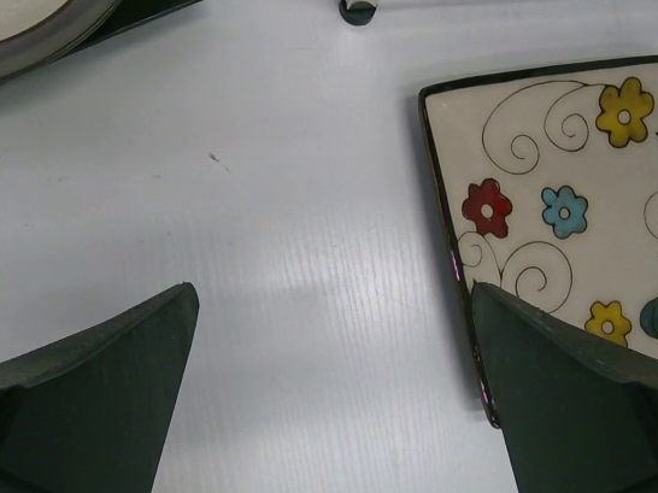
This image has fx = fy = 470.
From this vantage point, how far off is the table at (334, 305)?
The z-distance from the camera to the table at (334, 305) is 0.283 metres.
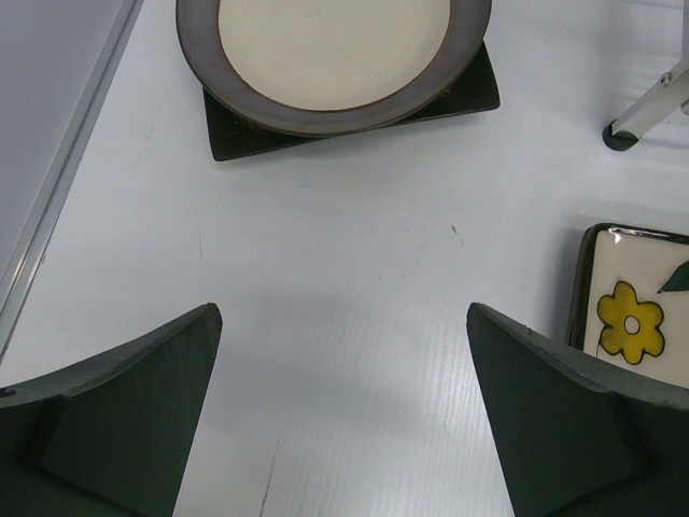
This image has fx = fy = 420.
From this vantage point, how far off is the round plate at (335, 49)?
The z-distance from the camera to the round plate at (335, 49) is 0.306 metres.
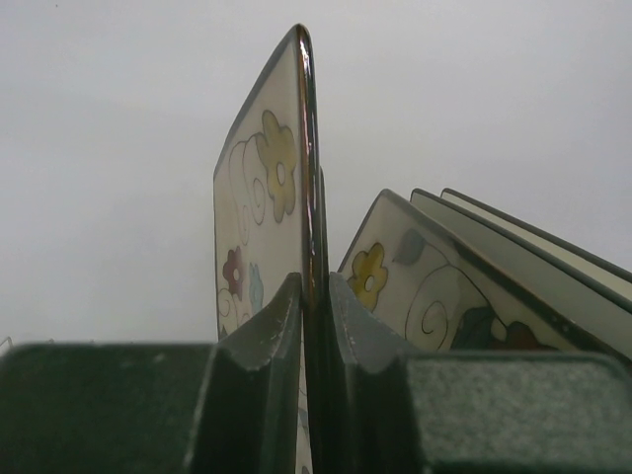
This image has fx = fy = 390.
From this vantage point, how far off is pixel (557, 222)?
The z-distance from the camera to pixel (557, 222) is 0.413 metres.
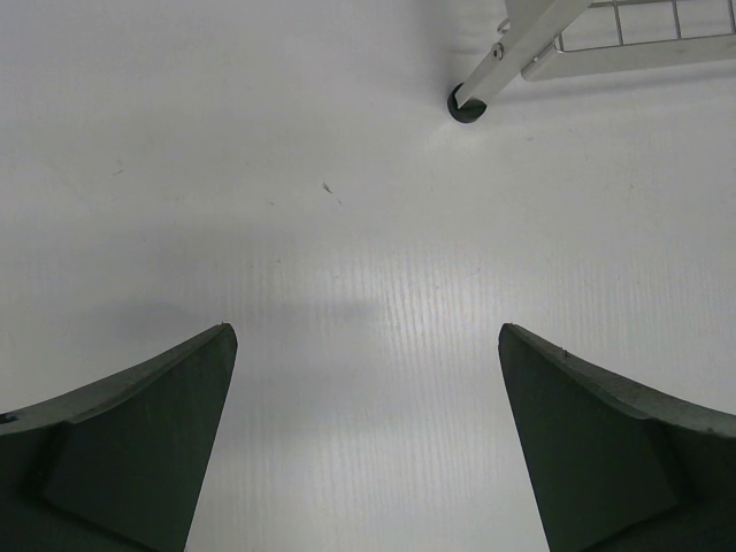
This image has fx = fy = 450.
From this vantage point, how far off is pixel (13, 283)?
The z-distance from the camera to pixel (13, 283) is 0.236 metres.
